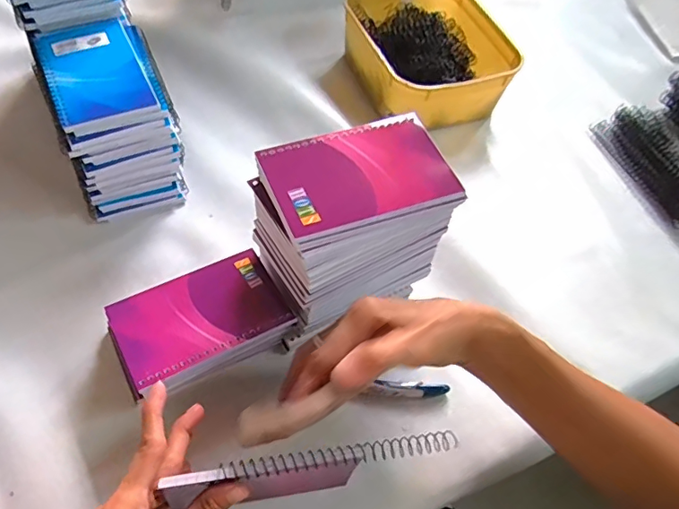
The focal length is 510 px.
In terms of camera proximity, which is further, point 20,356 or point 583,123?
point 583,123

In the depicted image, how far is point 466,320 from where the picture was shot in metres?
0.336

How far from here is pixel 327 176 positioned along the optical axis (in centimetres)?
36.4

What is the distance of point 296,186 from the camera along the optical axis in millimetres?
355

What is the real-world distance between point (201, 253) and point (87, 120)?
0.497ft

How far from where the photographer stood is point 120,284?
1.489 feet

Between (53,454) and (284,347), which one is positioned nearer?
(53,454)

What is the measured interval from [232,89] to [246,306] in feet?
1.110

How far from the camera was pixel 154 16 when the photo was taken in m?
0.677

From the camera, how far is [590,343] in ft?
1.595

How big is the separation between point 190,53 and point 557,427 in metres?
0.581

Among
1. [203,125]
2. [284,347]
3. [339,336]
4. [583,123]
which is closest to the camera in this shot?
[339,336]

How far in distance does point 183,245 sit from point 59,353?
15.4 centimetres

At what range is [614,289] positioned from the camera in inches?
20.32

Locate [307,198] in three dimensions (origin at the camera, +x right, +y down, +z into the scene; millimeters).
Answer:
(-23, -37, 350)

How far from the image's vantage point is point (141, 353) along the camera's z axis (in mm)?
358

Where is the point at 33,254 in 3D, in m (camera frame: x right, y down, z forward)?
(-0.293, 0.000, 0.458)

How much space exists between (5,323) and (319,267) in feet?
0.951

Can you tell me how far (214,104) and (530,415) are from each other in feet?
1.561

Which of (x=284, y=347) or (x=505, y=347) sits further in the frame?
(x=284, y=347)

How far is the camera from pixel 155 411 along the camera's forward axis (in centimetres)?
30.6

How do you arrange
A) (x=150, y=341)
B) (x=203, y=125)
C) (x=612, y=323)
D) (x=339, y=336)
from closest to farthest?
(x=339, y=336) → (x=150, y=341) → (x=612, y=323) → (x=203, y=125)

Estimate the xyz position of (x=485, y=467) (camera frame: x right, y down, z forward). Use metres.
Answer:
(0.115, 0.170, 0.398)
